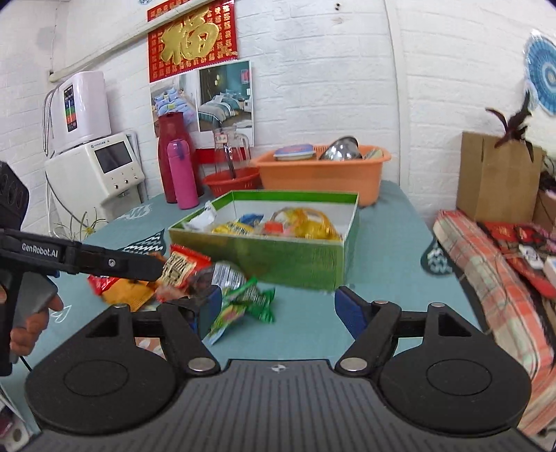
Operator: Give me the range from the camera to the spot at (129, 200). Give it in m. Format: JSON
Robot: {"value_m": 0.906}
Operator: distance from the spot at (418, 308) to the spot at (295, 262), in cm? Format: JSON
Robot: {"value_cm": 16.7}
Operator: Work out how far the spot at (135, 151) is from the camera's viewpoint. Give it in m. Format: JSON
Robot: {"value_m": 0.900}
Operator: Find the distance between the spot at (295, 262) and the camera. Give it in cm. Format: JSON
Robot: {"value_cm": 32.4}
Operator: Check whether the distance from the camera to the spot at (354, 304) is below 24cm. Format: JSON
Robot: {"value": true}
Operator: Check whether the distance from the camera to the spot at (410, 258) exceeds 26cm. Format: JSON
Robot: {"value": true}
